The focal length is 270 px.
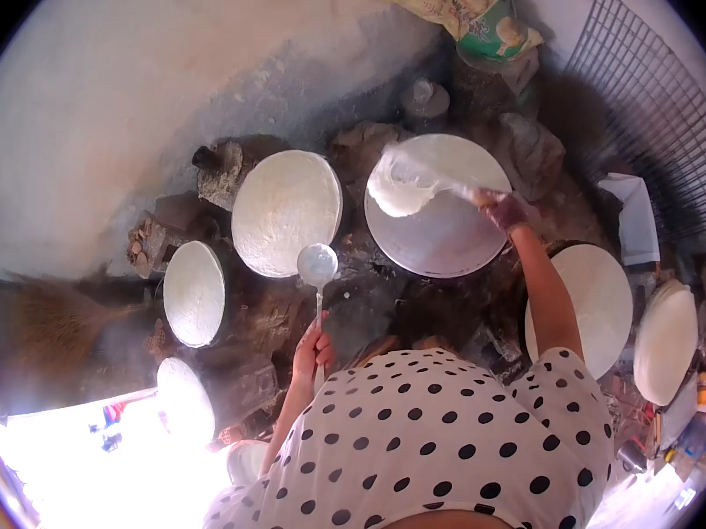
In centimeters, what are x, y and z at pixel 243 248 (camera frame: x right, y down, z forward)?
(-33.1, -4.8, 77.0)

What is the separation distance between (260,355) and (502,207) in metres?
1.180

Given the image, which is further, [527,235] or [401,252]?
[401,252]

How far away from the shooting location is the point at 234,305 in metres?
0.841

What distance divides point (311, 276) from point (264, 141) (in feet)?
2.915

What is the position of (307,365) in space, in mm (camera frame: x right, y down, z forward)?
(-79, 175, 444)

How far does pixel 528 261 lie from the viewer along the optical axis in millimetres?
411

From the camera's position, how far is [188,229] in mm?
1272

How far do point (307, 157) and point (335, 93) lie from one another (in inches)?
25.11

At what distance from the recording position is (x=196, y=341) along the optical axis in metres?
0.808

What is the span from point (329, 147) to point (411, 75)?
62.2cm

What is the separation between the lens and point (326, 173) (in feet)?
2.305

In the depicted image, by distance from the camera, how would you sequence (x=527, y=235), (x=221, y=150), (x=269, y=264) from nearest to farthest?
(x=527, y=235) → (x=269, y=264) → (x=221, y=150)

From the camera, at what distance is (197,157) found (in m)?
0.870

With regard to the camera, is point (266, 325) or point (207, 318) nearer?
point (207, 318)

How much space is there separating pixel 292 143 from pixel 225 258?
2.371ft

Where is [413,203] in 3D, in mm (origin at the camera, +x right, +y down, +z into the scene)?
(145, -147, 631)

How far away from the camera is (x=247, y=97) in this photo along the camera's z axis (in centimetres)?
87.5

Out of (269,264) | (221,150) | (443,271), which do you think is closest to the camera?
(443,271)

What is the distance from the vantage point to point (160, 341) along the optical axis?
1267 millimetres

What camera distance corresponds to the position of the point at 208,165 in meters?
0.920

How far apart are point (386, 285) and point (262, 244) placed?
0.851 meters
